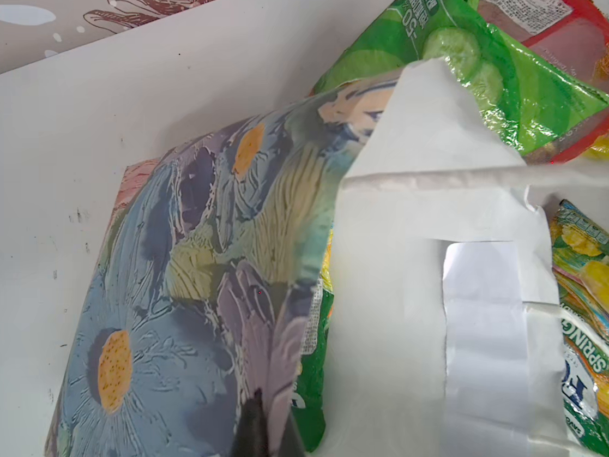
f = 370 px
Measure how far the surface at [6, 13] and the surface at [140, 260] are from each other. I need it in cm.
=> 44.0
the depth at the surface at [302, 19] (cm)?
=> 43.7
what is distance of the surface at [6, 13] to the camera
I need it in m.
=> 0.377
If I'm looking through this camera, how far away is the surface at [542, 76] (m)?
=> 0.238
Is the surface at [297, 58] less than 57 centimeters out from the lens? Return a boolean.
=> True
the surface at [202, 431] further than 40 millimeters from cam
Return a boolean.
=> True
